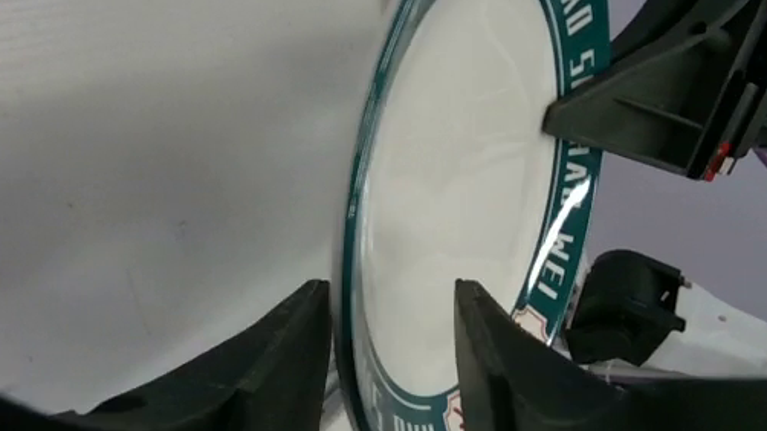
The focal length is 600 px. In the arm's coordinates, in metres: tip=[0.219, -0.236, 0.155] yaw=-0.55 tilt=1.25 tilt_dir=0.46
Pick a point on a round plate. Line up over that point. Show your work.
Round plate: at (463, 193)
Going straight down, the gripper lands at: (55, 279)
Gap right in the picture ≈ 0.064 m
Gap up in the picture ≈ 0.030 m
Picture right, in the arm's axes = (cos(yaw), sin(yaw)) = (cos(-0.55), sin(-0.55)) = (0.853, -0.523)
Picture up, in the arm's axes = (-sin(yaw), cos(yaw)) = (0.523, 0.853)
Move = gap right × picture right + gap up × picture up = 0.064 × (0.853, -0.523) + 0.030 × (0.523, 0.853) = (0.070, -0.008) m
New position = tip + move = (0.219, -0.236) + (0.070, -0.008) = (0.289, -0.244) m
Length of the move = √(0.070² + (-0.008)²) = 0.070 m
Lined up already (within 0.02 m)? 0.070 ≥ 0.02, so no
